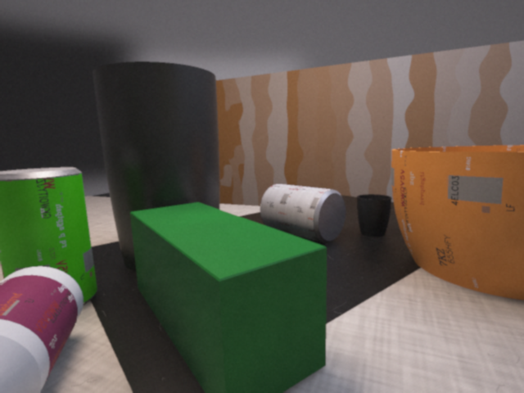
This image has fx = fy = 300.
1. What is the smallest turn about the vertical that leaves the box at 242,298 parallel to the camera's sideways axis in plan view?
Approximately 55°.
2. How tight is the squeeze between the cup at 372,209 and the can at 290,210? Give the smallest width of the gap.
Approximately 2.3 cm.
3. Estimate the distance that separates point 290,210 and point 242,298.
Approximately 27.9 cm.
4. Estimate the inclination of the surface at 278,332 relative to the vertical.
Approximately 0°.
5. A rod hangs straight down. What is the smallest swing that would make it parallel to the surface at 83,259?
Approximately 0°.
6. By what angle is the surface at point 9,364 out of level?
Approximately 65°.
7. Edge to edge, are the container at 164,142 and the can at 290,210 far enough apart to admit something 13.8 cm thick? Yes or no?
No.
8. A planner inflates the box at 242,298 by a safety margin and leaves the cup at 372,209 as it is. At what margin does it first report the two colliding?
Approximately 23.5 cm.
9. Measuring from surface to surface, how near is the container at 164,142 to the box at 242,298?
Approximately 1.0 cm.
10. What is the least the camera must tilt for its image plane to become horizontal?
Approximately 80°.
